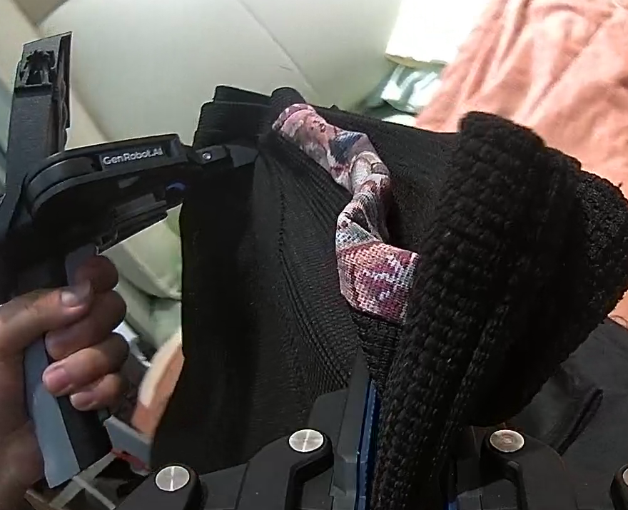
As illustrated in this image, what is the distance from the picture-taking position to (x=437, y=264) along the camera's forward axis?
0.072 metres

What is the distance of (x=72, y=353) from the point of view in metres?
0.185

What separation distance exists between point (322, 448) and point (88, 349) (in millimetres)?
151

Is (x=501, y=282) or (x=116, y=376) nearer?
(x=501, y=282)

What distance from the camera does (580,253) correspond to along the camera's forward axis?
6.6 cm

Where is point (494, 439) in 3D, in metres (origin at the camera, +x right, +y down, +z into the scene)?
(0.033, 0.036, 0.077)

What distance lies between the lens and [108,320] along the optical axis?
0.200 metres

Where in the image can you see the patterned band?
(368, 221)

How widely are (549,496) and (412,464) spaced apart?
2.5 centimetres

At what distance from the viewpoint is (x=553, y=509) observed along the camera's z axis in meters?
0.058

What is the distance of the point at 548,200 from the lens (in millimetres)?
63

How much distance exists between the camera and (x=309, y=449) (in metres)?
0.081

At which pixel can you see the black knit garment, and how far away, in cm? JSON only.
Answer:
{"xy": [510, 221], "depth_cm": 6.4}

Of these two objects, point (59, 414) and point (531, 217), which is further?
point (59, 414)

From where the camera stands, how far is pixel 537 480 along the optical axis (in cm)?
6.5

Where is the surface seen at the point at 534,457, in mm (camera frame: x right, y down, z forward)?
(39, 38, 70)

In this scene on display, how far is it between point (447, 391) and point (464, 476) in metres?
0.018

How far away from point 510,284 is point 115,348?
0.186 metres
